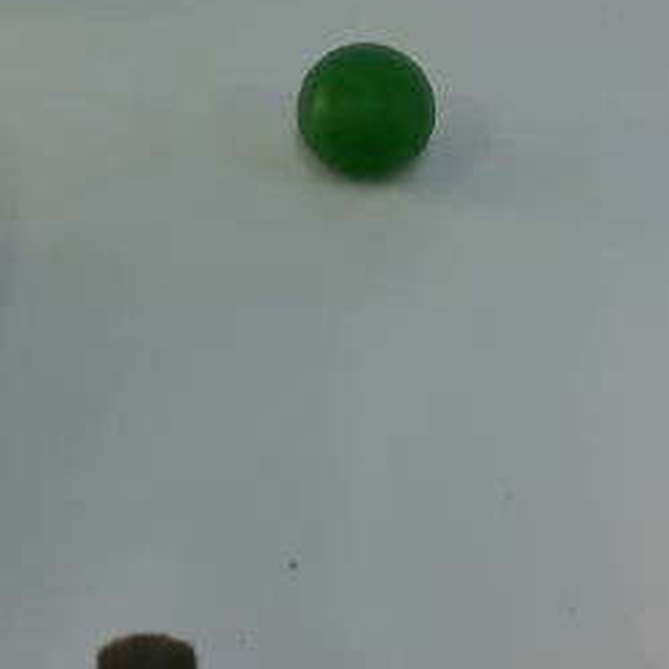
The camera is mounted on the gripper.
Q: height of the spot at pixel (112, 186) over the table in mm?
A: 0 millimetres
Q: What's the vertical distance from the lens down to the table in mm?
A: 389 millimetres
